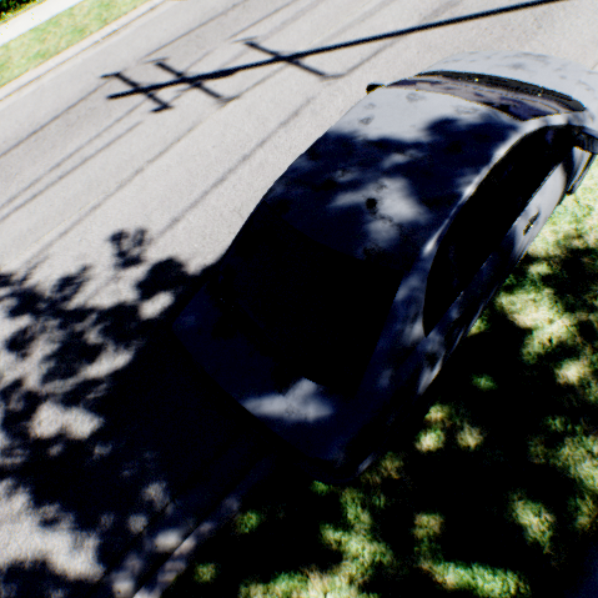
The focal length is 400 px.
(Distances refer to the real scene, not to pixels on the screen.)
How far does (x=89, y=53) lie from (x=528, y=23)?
833cm

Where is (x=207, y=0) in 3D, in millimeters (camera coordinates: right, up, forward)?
(-1976, 6499, 8223)

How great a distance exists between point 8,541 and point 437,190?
4648 mm

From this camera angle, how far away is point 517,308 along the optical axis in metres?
3.69

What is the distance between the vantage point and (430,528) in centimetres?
308

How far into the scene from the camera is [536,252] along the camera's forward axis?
12.8ft

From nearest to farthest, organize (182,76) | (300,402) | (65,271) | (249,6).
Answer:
(300,402)
(65,271)
(182,76)
(249,6)

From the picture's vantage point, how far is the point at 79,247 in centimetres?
536

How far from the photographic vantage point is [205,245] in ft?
16.2

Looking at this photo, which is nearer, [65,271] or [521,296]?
[521,296]

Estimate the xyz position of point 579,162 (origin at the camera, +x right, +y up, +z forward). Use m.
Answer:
(2.46, 1.20, 3.34)

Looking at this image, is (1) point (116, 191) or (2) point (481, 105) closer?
(2) point (481, 105)

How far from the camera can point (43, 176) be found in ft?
20.6

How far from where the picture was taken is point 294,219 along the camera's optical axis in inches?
110

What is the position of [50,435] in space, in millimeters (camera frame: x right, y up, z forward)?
(-2470, -1333, 4180)

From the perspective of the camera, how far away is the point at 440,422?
11.1 feet

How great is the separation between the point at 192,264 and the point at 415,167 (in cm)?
304

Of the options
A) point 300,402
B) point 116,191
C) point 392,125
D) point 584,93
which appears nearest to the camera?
point 300,402

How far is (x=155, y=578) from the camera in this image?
331cm

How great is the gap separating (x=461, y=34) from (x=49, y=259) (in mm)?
6963

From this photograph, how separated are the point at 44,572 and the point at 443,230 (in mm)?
4225

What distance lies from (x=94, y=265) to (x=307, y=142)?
3263mm

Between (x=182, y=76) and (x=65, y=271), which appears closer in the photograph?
(x=65, y=271)
